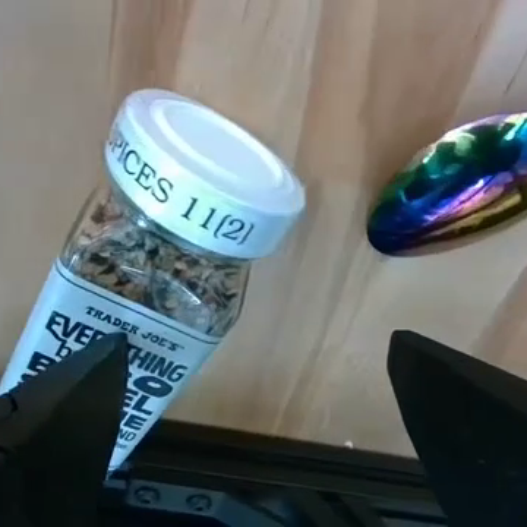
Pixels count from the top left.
Question: Suppose the spice jar near (195, 207) gets carried past the rainbow spoon near (485, 173) to its far side. Would it go right or left across the image?
[A] left [B] right
Answer: B

Question: Measuring the gap starting at the rainbow spoon near (485, 173) and ending at the gripper, which direction would the ruler point, from the camera's view, right or left?
[A] left [B] right
Answer: A

